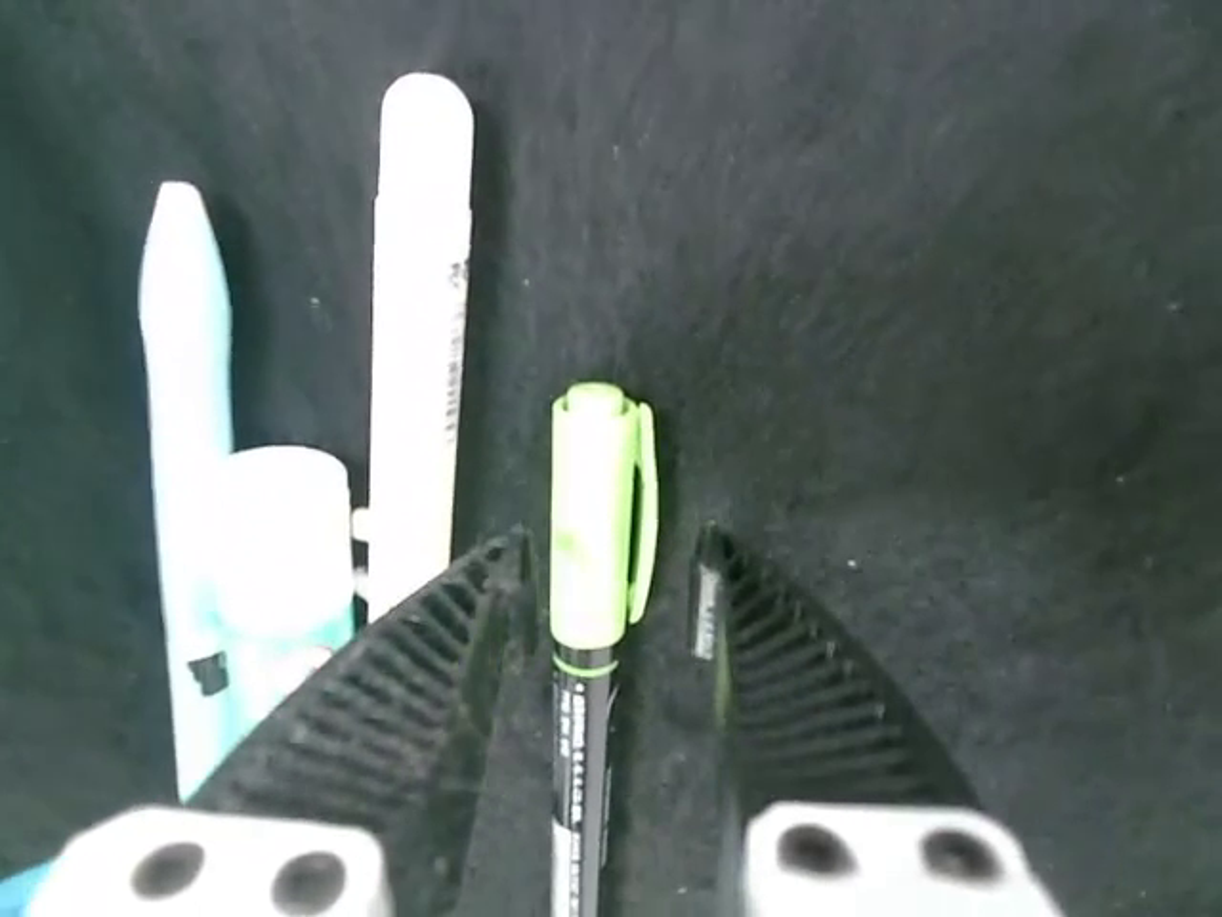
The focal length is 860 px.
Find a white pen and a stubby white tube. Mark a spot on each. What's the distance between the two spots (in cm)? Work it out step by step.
White pen: pixel (422, 287), depth ≈ 11.9 cm
Stubby white tube: pixel (289, 537), depth ≈ 13.0 cm
Gap across the image ≈ 4.2 cm
Depth gap = 13.0 - 11.9 = 1.1 cm
Distance = √(gap across the image² + depth gap²) = √(4.2² + 1.1²) = 4.3 cm
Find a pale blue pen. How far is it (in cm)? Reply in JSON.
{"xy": [182, 365], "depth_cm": 12.6}
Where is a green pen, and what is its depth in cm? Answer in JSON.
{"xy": [602, 505], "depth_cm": 12.5}
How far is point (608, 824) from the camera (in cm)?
16.6
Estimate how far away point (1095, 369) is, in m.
0.126
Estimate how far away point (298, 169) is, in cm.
12.1
